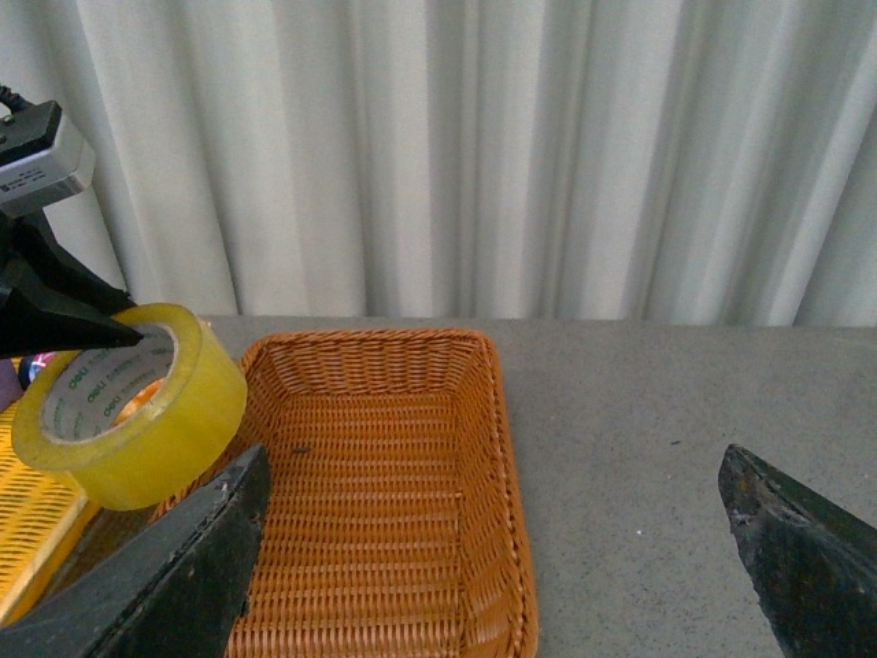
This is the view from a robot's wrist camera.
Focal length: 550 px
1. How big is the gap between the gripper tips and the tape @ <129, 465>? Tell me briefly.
Around 9.2 inches, I'd say.
